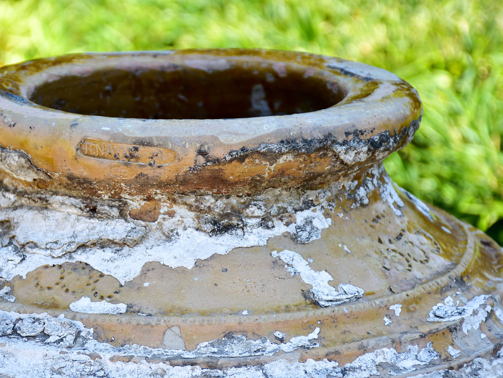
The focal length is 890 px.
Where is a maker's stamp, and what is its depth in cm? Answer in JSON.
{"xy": [126, 152], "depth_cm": 65.4}
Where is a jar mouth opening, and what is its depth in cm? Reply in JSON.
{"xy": [189, 90], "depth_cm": 94.5}
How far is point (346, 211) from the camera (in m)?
0.713
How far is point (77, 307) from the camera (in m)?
0.667
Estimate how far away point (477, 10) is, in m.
1.632
